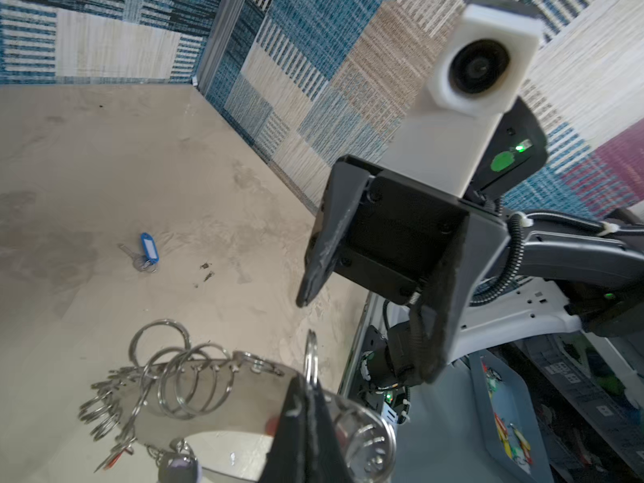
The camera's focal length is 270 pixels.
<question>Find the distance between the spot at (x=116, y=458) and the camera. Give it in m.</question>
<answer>about 0.257 metres</answer>
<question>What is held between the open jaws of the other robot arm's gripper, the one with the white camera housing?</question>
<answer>Nothing</answer>
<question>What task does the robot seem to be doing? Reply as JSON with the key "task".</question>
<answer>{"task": "handling keys and metal rings"}</answer>
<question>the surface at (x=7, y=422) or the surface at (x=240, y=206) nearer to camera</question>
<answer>the surface at (x=7, y=422)</answer>
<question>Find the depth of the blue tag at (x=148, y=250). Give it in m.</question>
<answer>about 0.387 metres</answer>
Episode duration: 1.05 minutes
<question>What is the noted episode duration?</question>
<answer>1.05 minutes</answer>
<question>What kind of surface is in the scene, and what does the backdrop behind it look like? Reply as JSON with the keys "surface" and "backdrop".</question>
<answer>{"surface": "beige tabletop", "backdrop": "multicoloured patchwork pattern"}</answer>
